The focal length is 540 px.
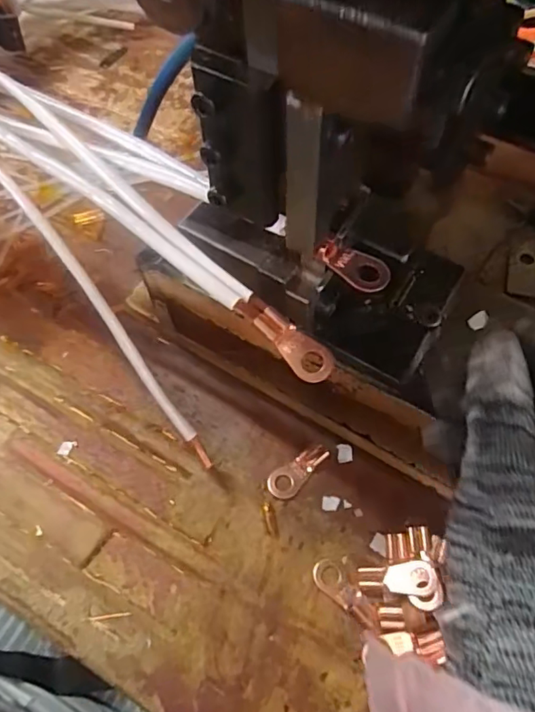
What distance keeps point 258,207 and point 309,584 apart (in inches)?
8.02

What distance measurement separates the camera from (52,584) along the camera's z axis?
299 millimetres

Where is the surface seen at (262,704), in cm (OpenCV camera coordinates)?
(-0.3, 17.3, 26.8)

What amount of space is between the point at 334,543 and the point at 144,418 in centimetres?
14.0

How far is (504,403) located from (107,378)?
10.25 inches

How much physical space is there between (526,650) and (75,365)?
0.308 m

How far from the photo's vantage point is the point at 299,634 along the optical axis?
0.926 ft

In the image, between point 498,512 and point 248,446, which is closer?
point 498,512

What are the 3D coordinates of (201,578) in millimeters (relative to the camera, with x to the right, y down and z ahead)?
(-37, 123, 298)

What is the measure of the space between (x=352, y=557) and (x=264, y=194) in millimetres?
205

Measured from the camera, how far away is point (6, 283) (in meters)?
0.398

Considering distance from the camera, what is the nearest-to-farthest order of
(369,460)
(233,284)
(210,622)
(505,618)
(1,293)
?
(505,618), (233,284), (210,622), (369,460), (1,293)

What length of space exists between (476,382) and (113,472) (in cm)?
22.7

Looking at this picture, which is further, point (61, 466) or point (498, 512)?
point (61, 466)

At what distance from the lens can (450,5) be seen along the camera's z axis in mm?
144

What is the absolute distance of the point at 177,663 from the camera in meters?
0.277

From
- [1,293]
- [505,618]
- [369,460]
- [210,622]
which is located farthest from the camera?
[1,293]

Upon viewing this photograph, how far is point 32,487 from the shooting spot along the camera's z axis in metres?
0.324

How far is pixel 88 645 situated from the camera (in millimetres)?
282

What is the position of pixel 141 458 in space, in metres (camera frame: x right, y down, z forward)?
(-0.078, 0.063, 0.334)

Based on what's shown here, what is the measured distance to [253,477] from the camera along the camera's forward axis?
325mm

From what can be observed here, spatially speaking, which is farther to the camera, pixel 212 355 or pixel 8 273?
pixel 8 273

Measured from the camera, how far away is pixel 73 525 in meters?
0.314
